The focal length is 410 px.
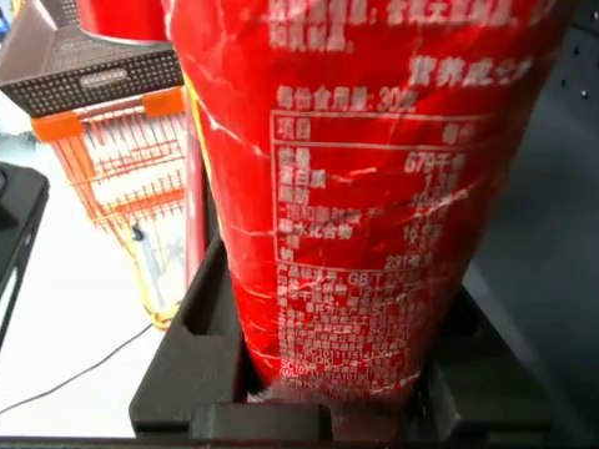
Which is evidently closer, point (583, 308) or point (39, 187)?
point (583, 308)

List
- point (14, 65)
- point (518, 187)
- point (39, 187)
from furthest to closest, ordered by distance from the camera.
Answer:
point (14, 65)
point (39, 187)
point (518, 187)

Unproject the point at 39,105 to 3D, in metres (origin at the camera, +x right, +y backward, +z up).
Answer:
(-0.439, -0.670, 0.202)

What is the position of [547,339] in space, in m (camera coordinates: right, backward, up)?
(0.121, -0.199, -0.056)

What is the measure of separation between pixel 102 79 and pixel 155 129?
142mm

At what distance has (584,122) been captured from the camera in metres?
0.316

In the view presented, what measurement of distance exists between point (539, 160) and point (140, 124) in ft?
2.261

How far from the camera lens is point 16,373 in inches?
46.03

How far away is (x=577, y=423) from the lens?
0.566 ft

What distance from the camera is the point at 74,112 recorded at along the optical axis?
0.696 meters

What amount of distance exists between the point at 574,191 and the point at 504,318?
0.125m

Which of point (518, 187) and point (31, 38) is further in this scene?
point (31, 38)

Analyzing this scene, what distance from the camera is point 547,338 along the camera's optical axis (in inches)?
7.87

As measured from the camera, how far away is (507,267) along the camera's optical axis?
23.3 cm

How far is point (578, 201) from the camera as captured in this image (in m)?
0.268

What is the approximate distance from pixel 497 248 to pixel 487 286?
0.102 ft

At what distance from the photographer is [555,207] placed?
265 millimetres

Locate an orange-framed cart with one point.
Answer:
(129, 150)
